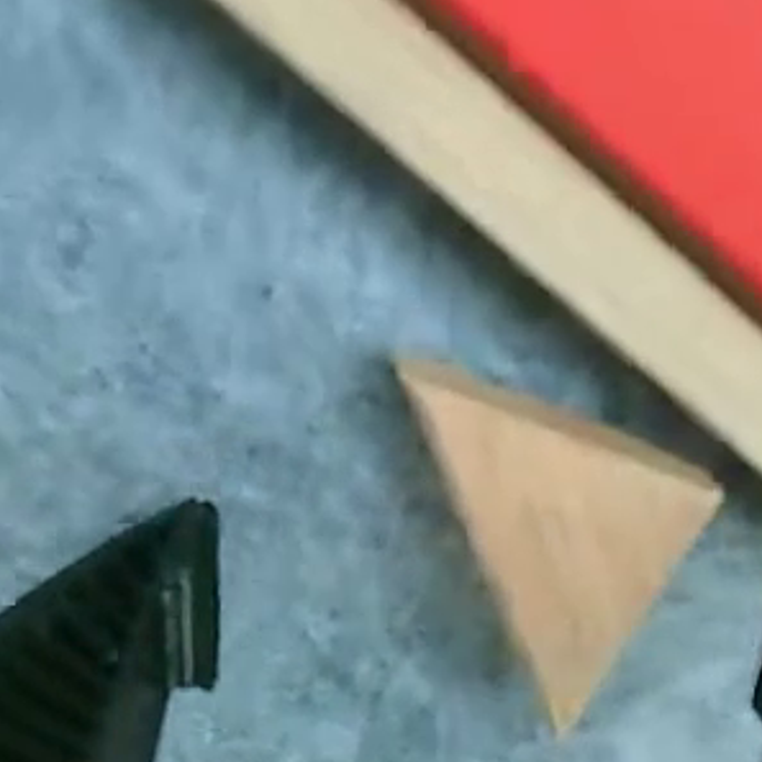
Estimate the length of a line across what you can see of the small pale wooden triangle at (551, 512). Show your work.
Physical span ≈ 2.2 cm
Edges: (469, 548), (679, 459)
Span in the image = √((679 - 469)² + (548 - 459)²) = 228 px
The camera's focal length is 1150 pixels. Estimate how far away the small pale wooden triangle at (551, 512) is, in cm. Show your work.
Depth = focal length × physical span / span in the image = 1150 × 2.2 / 228 = 11.1 cm
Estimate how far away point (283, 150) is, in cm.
10.9
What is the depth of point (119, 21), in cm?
10.4
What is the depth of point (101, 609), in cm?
10.5
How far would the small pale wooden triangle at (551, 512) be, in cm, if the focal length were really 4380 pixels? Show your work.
Depth = focal length × physical span / span in the image = 4380 × 2.2 / 228 = 42.3 cm
